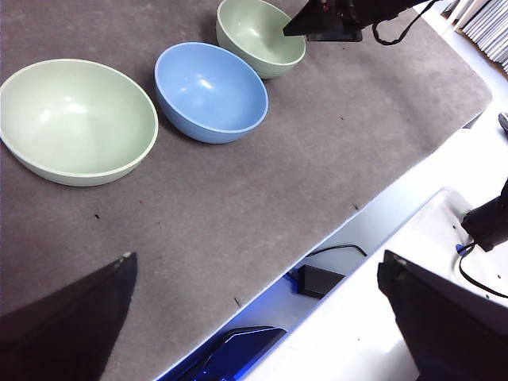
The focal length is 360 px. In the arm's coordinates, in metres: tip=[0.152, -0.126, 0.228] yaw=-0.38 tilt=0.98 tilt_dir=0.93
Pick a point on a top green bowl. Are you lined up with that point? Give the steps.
Top green bowl: pixel (80, 125)
Spot straight below the gripper: (165, 357)
Gap right in the picture ≈ -0.120 m
Gap up in the picture ≈ 0.216 m
Picture right, in the arm's axes = (cos(yaw), sin(yaw)) = (cos(-0.38), sin(-0.38)) = (0.929, -0.371)
Picture up, in the arm's axes = (-sin(yaw), cos(yaw)) = (0.371, 0.929)
Move = gap right · picture right + gap up · picture up = -0.120 · (0.929, -0.371) + 0.216 · (0.371, 0.929) = (-0.031, 0.245) m
Goal = tip + move = (0.152, -0.126) + (-0.031, 0.245) = (0.121, 0.119) m
Distance to move = √((-0.031)² + 0.245²) = 0.247 m
Lined up (within 0.02 m)? 0.247 ≥ 0.02, so no
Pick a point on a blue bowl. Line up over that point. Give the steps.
Blue bowl: pixel (212, 97)
Spot straight below the gripper: (165, 357)
Gap right in the picture ≈ 0.016 m
Gap up in the picture ≈ 0.314 m
Picture right, in the arm's axes = (cos(yaw), sin(yaw)) = (cos(-0.38), sin(-0.38)) = (0.929, -0.371)
Picture up, in the arm's axes = (-sin(yaw), cos(yaw)) = (0.371, 0.929)
Move = gap right · picture right + gap up · picture up = 0.016 · (0.929, -0.371) + 0.314 · (0.371, 0.929) = (0.131, 0.286) m
Goal = tip + move = (0.152, -0.126) + (0.131, 0.286) = (0.283, 0.160) m
Distance to move = √(0.131² + 0.286²) = 0.315 m
Lined up before the move (within 0.02 m)? 0.315 ≥ 0.02, so no
